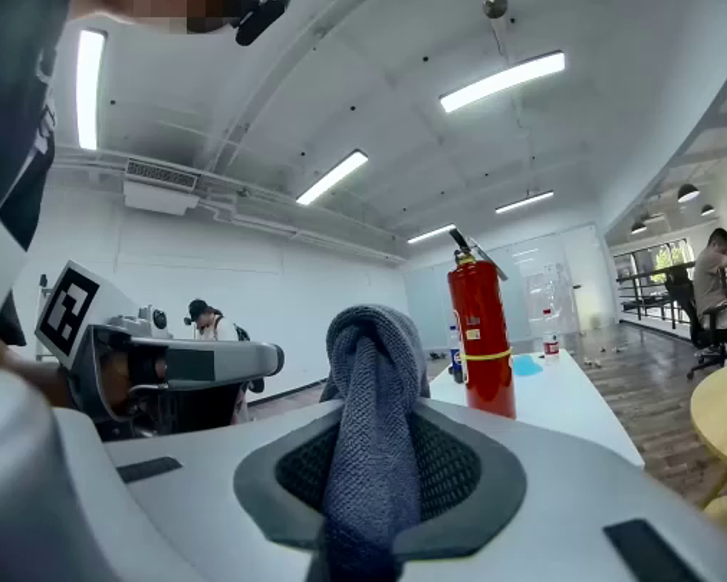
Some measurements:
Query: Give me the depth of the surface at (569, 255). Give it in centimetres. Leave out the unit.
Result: 365
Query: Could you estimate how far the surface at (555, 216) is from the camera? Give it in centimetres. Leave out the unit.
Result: 385
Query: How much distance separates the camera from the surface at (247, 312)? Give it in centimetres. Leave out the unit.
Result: 332
